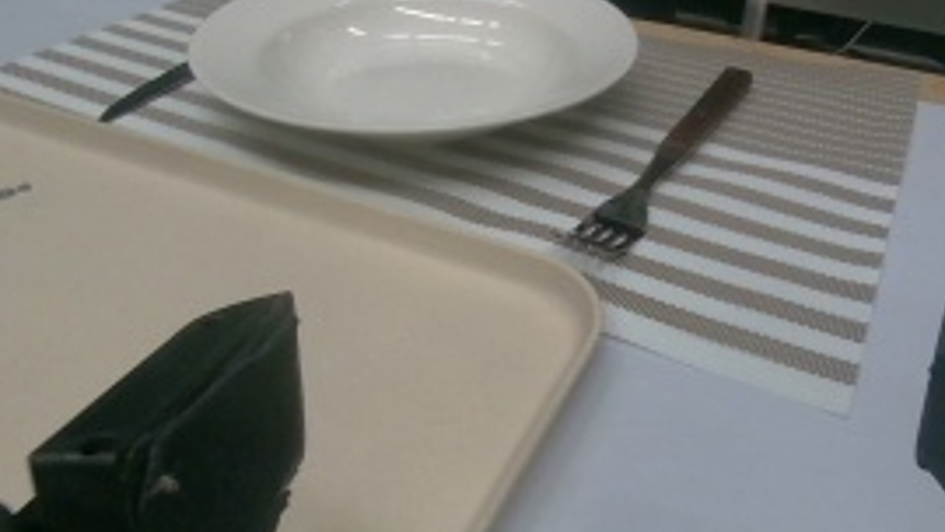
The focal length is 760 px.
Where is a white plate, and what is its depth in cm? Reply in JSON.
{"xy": [425, 47], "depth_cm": 41.9}
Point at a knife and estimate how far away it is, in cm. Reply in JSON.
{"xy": [166, 78], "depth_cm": 39.7}
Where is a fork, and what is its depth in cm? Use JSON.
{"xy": [603, 236], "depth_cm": 29.8}
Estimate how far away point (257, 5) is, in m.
0.398
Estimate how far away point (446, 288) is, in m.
0.269
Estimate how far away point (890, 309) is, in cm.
27.1
